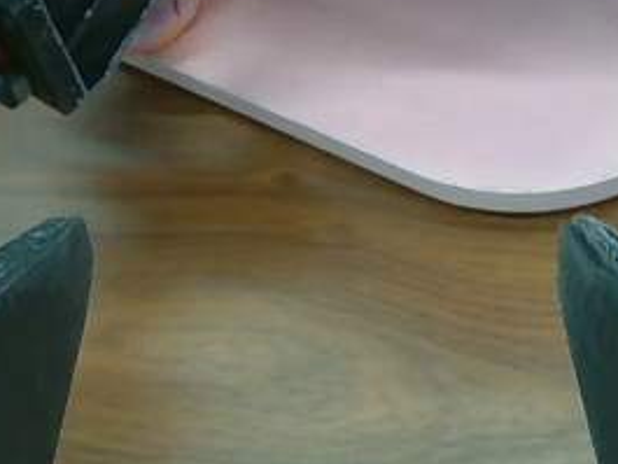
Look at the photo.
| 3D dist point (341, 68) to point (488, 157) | 7.3 centimetres |
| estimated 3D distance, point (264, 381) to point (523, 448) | 9.5 centimetres |
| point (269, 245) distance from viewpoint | 37.2 centimetres |
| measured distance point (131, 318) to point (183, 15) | 12.7 centimetres |
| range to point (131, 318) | 37.1 centimetres |
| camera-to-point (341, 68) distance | 36.7 centimetres |
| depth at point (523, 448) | 31.6 centimetres |
